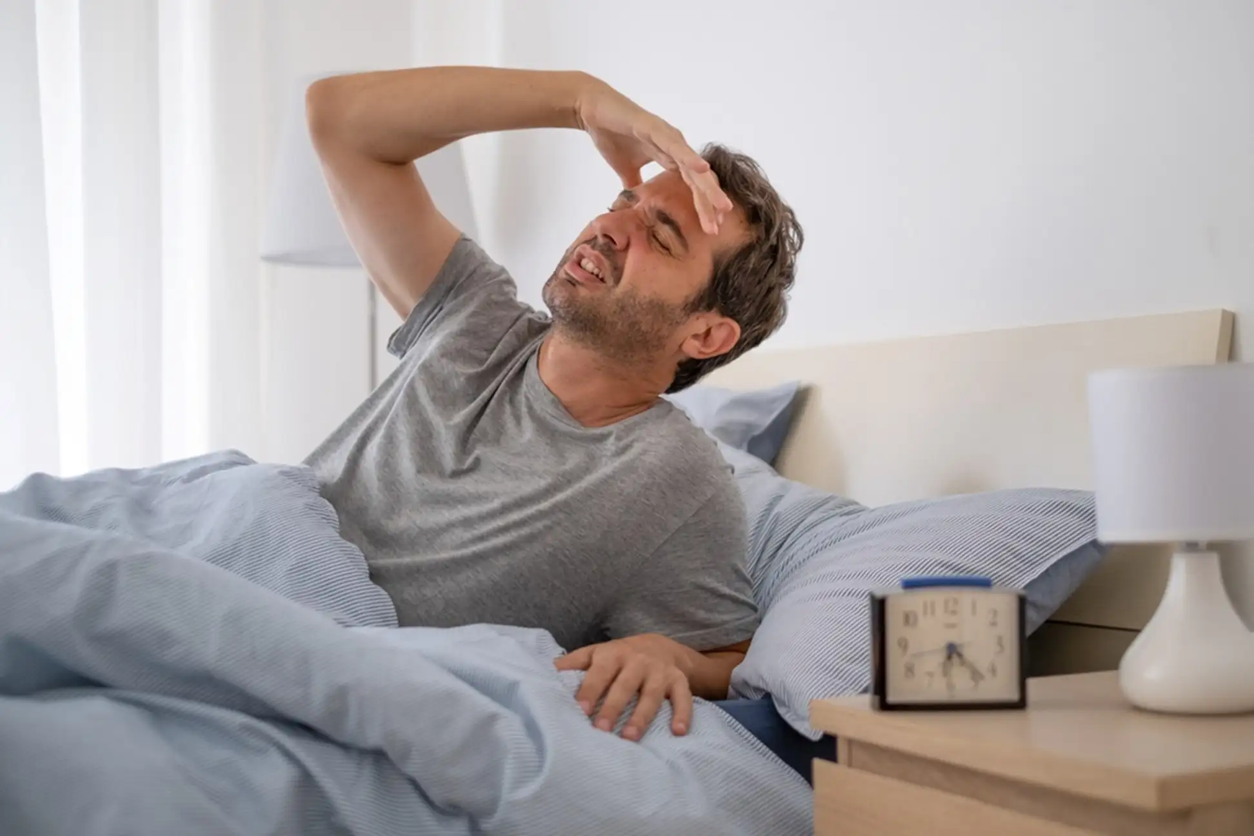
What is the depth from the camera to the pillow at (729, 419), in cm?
194.0
